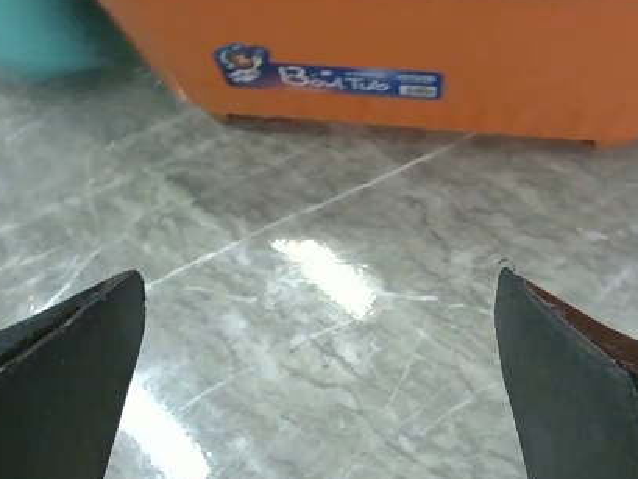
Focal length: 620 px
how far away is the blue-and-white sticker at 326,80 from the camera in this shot ~32.2 cm
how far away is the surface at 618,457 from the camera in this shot ~8.3 cm
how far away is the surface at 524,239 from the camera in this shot ~35.7 cm
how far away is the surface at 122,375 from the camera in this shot ~13.8 cm
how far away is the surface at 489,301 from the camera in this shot ~34.8 cm
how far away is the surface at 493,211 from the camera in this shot ~36.6 cm
